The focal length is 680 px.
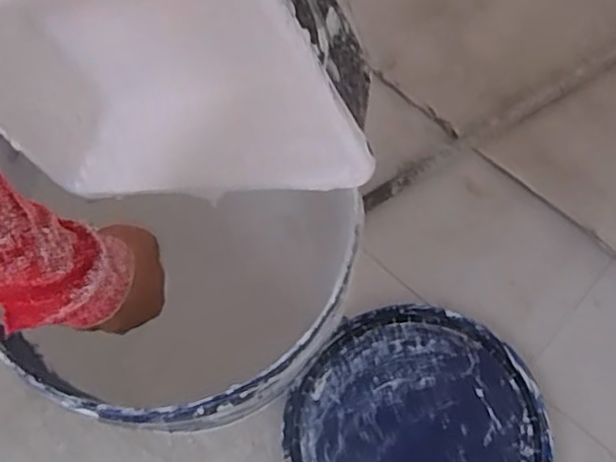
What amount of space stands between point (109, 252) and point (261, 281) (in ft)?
1.726

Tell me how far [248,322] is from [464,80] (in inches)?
17.63

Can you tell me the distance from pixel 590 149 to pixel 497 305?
261 mm

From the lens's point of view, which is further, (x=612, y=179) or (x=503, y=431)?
(x=612, y=179)

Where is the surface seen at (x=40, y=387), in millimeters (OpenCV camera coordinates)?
(-183, 108, 456)

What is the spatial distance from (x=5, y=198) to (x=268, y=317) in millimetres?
588

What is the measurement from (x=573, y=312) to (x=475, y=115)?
0.957ft

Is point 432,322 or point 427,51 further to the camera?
point 427,51

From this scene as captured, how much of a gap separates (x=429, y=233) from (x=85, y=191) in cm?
47.3

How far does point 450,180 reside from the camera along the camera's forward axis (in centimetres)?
90.4

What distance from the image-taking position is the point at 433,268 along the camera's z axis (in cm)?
86.6

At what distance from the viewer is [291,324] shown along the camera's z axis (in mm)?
902

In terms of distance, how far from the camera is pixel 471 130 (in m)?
0.924

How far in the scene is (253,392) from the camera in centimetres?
48.7

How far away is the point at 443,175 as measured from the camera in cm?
90.4

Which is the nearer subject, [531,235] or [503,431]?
[503,431]

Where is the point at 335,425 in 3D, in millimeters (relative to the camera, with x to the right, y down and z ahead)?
(33, 233, 795)

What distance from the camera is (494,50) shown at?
972mm

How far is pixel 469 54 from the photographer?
0.969 m

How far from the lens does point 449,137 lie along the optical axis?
3.052 ft

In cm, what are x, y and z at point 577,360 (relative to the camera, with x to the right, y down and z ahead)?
(34.4, 16.7, 85.7)
